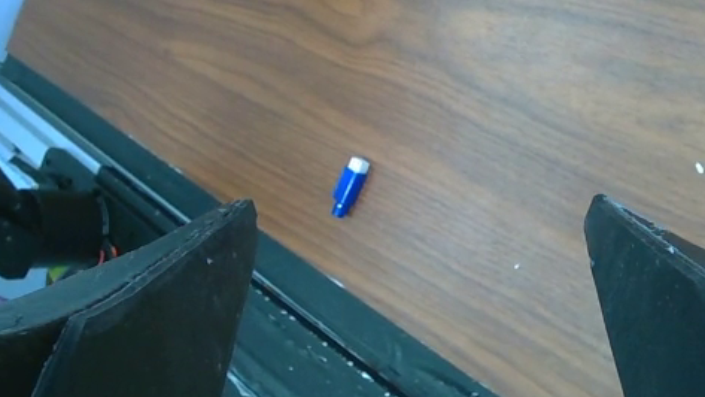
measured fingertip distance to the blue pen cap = 233 millimeters
